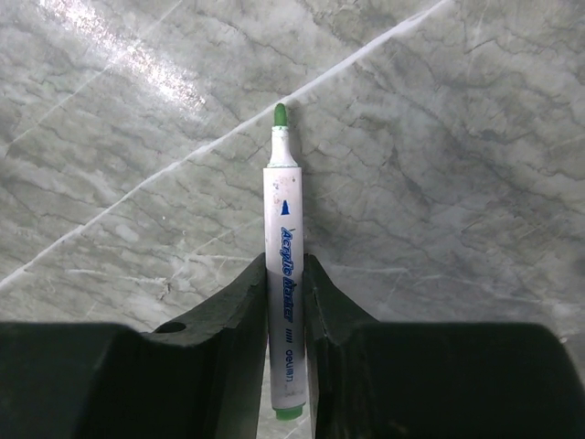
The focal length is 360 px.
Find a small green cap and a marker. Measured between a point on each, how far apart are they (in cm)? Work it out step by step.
Small green cap: at (281, 121), depth ≈ 12.0 cm
Marker: at (283, 183), depth ≈ 11.6 cm
Offset in the image plane ≈ 2.1 cm
Depth offset = 12.0 − 11.6 = 0.4 cm
Distance = √(offset in the image plane² + depth offset²) = √(2.1² + 0.4²) = 2.1 cm
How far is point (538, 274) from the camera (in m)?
0.147
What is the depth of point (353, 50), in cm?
11.5
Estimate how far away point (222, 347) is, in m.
0.063
